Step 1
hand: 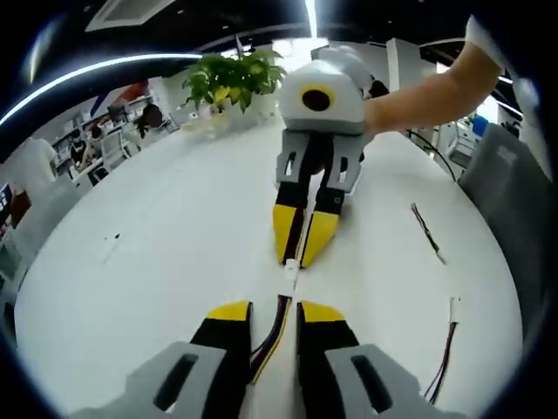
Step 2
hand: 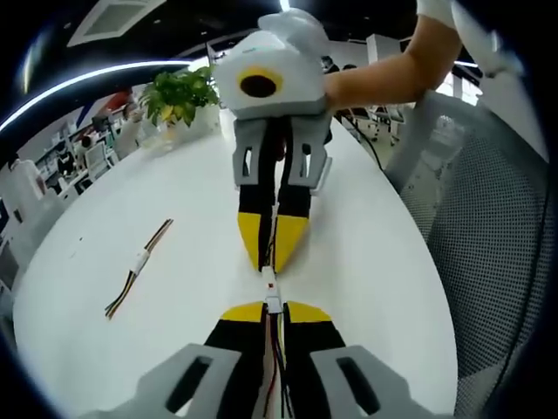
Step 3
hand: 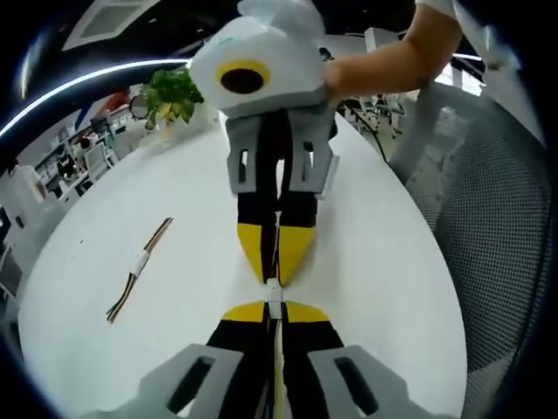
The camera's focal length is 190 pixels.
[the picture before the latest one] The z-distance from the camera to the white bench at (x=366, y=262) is 149 millimetres.
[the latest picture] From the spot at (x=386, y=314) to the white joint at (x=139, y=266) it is 240 millimetres.
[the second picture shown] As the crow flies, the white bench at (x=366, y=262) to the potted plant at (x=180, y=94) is 708 millimetres.
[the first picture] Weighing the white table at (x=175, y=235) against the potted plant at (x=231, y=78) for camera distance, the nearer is the white table.
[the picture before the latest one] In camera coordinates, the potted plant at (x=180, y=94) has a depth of 475 millimetres.
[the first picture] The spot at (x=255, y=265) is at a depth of 159 millimetres.
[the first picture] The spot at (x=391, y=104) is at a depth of 184 millimetres.
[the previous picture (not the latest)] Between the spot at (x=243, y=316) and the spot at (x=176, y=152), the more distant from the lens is the spot at (x=176, y=152).
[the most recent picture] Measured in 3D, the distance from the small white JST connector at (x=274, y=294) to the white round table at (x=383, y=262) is 94 millimetres.
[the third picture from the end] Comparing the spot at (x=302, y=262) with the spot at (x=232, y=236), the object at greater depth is the spot at (x=232, y=236).
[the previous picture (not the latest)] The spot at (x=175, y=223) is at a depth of 224 millimetres.
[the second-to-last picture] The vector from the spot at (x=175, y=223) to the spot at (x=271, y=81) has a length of 210 millimetres.
